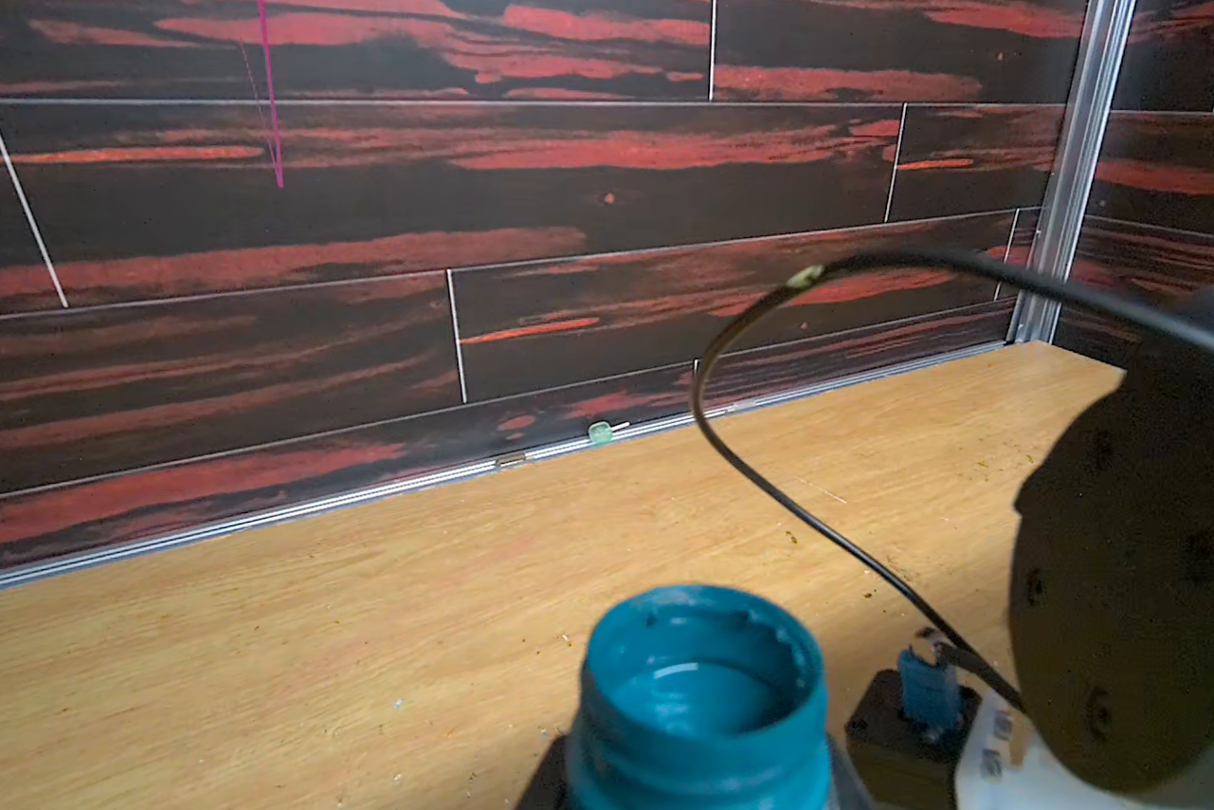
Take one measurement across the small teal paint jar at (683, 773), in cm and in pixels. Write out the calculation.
True size ≈ 2.9 cm
Endpoints: (567, 773), (830, 773)
Size in the image = 830 − 567 = 263 px
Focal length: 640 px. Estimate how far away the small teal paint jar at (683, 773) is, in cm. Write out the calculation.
Depth = focal length × true size / size in the image = 640 × 2.9 / 263 = 7.1 cm
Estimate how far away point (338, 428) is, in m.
0.495
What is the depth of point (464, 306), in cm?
50.3
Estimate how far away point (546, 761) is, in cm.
8.6
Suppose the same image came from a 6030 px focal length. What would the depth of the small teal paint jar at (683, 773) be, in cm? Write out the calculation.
Depth = focal length × true size / size in the image = 6030 × 2.9 / 263 = 66.5 cm
